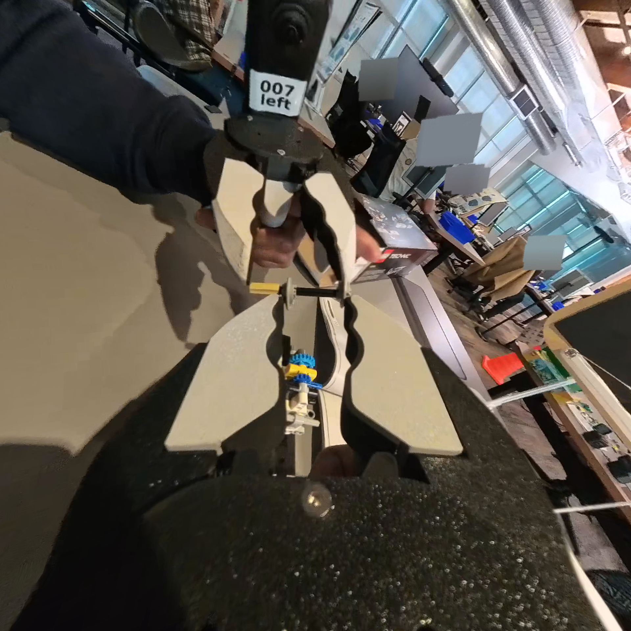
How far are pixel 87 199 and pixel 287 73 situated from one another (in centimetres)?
22.2

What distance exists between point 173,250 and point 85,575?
285 millimetres

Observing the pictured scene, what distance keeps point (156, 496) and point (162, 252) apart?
26.9cm

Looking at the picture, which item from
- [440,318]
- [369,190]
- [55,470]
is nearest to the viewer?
[55,470]

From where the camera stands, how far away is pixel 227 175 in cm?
16.9

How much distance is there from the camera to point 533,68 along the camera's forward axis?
13.918ft

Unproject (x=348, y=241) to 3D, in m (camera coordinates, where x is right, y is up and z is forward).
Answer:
(0.021, 0.048, 0.171)

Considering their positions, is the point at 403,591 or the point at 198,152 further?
the point at 198,152

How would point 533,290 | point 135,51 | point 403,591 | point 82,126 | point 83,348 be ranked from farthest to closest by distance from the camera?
point 533,290
point 135,51
point 82,126
point 83,348
point 403,591

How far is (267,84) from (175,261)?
177mm

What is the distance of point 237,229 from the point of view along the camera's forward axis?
150 millimetres

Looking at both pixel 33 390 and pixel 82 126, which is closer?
pixel 33 390

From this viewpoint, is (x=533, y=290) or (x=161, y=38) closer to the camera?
(x=161, y=38)

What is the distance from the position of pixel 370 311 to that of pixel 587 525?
3484 millimetres

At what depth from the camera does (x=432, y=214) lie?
7.614ft

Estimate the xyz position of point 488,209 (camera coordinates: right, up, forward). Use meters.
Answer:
(1.980, 1.215, 3.035)

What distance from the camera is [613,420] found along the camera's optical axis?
32.7cm

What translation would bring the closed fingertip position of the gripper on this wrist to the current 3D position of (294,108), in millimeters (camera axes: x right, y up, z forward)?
(-16, 151, 60)

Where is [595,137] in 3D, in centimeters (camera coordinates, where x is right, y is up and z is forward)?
(490.9, 312.0, 463.3)

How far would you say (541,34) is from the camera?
11.906 ft

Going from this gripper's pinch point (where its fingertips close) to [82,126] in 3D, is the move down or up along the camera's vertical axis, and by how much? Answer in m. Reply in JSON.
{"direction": "up", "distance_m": 0.168}

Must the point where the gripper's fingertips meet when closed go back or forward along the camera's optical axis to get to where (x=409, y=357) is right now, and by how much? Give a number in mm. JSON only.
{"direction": "back", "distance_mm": 55}

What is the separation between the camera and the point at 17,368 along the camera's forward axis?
15.8 centimetres

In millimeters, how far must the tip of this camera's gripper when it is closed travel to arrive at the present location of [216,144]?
133

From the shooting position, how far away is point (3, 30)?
0.703 ft

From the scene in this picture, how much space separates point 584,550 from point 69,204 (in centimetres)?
335.5

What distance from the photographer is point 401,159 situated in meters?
2.178
